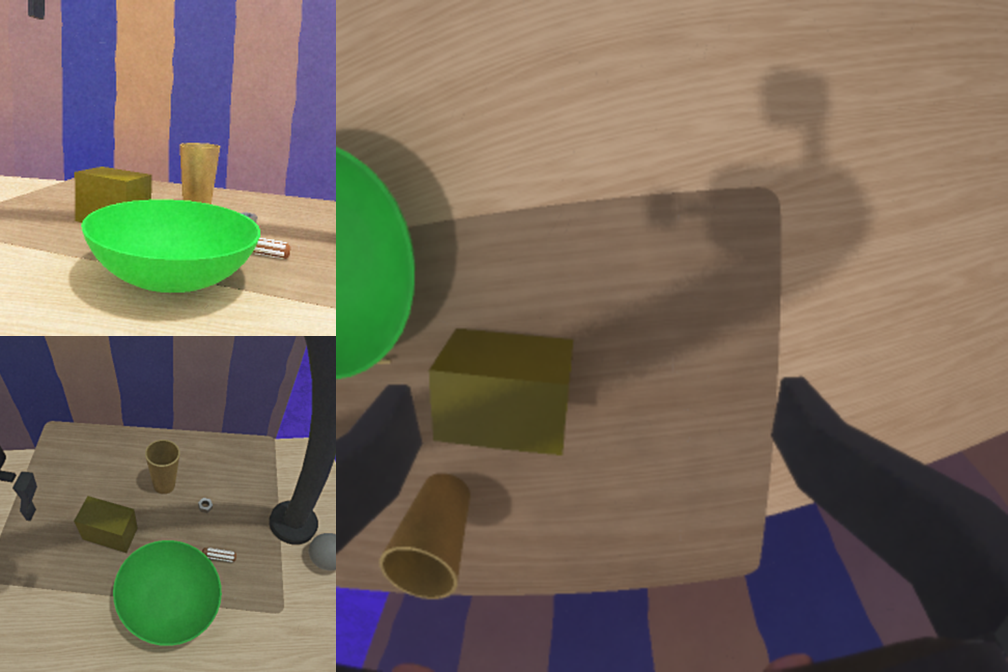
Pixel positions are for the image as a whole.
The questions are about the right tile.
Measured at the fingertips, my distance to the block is 8.6 inches.
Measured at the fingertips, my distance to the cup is 12.2 inches.
